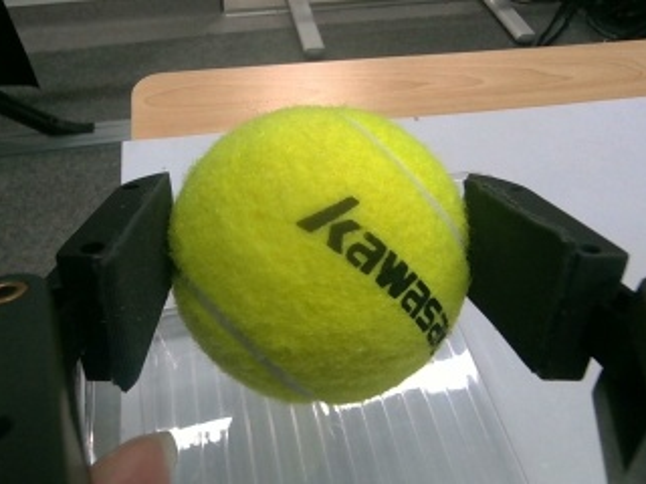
point-to-point distance the tray at [315, 432]–the yellow tennis ball at [319, 251]: 15 centimetres
farthest of the yellow tennis ball at [319, 251] and the spot at pixel [69, 126]: The spot at pixel [69, 126]
true distance the spot at pixel [55, 134] to the spot at pixel [239, 309]: 133 centimetres
the tray at [315, 432] camera range: 19 centimetres
the spot at pixel [642, 23] camera depth: 144 centimetres
the spot at pixel [598, 448] vs the spot at pixel [35, 349] depth delta: 14 centimetres
more remote of the spot at pixel [239, 309] and the spot at pixel [261, 450]: The spot at pixel [261, 450]
distance between the spot at pixel [598, 448] and the spot at pixel [642, 23]: 171 centimetres
